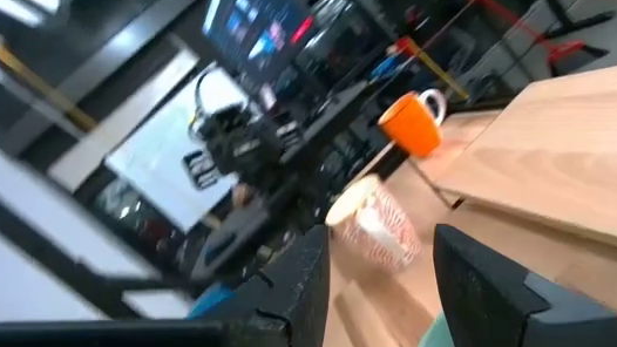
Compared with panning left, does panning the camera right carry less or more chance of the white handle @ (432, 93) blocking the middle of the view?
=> more
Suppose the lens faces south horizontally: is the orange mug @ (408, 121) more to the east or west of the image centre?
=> west
